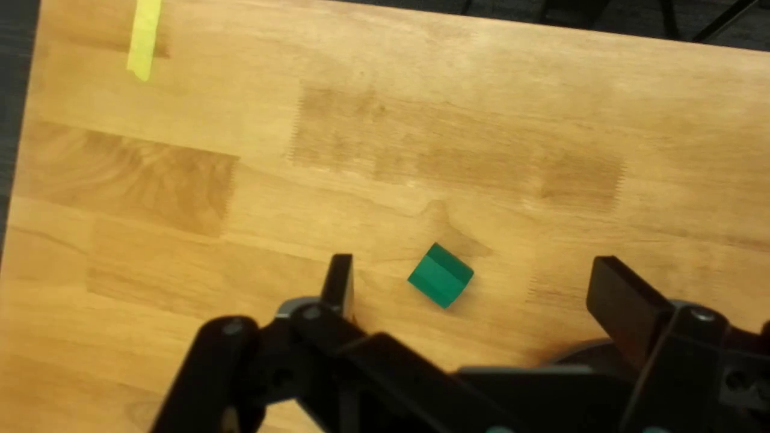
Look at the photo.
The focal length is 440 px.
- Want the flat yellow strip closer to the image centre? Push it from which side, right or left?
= left
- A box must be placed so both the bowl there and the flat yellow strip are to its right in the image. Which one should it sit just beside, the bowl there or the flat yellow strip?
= the flat yellow strip
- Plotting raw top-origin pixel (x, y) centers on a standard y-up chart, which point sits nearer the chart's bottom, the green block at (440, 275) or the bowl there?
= the green block
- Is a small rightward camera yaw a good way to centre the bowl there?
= yes
